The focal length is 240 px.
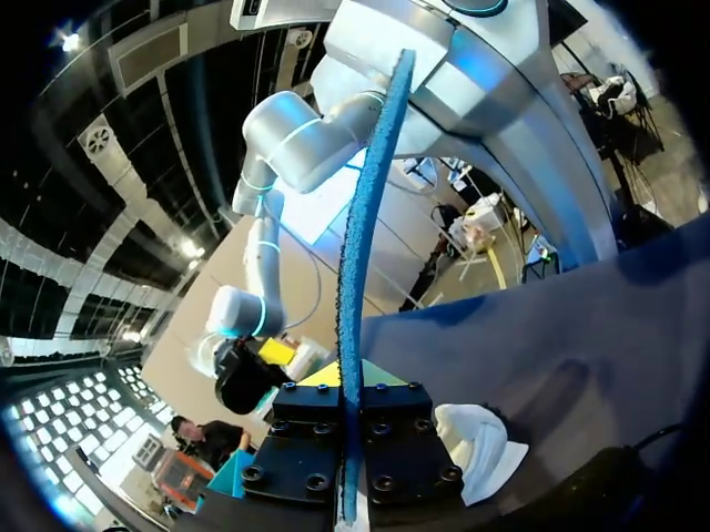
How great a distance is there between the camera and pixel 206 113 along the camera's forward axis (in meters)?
3.304

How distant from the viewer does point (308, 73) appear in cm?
470.5

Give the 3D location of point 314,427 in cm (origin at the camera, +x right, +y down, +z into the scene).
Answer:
(-1.3, 5.3, 6.7)

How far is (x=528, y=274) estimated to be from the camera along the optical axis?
0.843 meters

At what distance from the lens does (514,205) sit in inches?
64.82

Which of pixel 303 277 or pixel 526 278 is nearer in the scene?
pixel 526 278

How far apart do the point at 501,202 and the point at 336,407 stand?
7.724ft

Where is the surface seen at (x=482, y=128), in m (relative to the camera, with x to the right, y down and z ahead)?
(0.269, -0.301, 0.368)

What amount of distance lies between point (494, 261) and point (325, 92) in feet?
5.895

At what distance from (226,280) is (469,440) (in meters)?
2.250

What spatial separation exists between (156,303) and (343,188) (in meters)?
7.086

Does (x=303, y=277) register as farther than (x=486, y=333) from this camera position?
Yes

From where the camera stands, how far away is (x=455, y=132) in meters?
0.421

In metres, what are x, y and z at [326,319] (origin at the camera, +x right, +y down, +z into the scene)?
(-0.244, 0.445, 2.127)

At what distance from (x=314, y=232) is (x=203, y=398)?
2013 millimetres

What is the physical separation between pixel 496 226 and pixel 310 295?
1.889 metres

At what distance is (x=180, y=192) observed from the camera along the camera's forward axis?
4.401 metres

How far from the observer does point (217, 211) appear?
5798mm

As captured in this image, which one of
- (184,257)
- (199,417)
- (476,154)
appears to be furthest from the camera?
(184,257)

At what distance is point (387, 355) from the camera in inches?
23.06

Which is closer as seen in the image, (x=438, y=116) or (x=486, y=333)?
(x=486, y=333)

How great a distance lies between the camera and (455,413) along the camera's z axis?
17.0cm

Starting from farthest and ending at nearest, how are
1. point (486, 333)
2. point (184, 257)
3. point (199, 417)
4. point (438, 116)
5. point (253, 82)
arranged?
point (184, 257) → point (253, 82) → point (199, 417) → point (438, 116) → point (486, 333)
